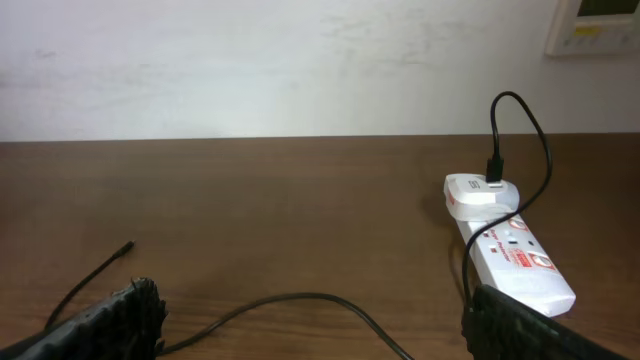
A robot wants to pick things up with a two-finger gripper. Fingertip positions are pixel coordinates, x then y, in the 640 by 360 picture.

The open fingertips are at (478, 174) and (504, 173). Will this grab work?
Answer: Yes

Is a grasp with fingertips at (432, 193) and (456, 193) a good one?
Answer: No

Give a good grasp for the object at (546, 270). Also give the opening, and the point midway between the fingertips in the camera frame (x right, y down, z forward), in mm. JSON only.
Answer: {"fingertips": [[462, 172], [522, 176]], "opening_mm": 62, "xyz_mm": [197, -5, 362]}

